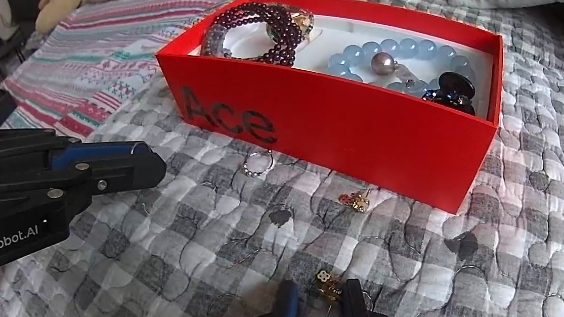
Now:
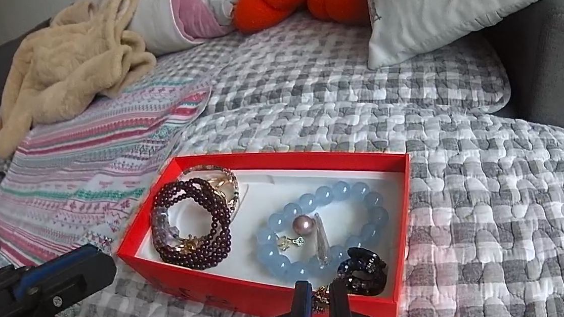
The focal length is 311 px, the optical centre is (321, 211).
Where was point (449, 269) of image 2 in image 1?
[517, 168]
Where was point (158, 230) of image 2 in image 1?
[209, 44]
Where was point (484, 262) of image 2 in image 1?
[550, 177]
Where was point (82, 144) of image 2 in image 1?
[130, 19]
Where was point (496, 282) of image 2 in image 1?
[562, 199]
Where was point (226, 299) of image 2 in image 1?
[270, 119]
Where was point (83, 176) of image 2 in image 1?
[124, 44]
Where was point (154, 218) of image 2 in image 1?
[209, 35]
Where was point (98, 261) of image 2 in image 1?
moved
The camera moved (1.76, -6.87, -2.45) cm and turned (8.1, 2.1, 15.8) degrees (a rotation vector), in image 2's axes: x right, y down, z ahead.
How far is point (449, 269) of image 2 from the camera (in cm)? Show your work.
In image 1: (517, 168)
Lens distortion: too large to triangulate
Estimated depth ≈ 18.5 cm
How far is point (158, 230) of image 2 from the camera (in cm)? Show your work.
In image 1: (209, 44)
Lens distortion: too large to triangulate
Estimated depth ≈ 19.5 cm
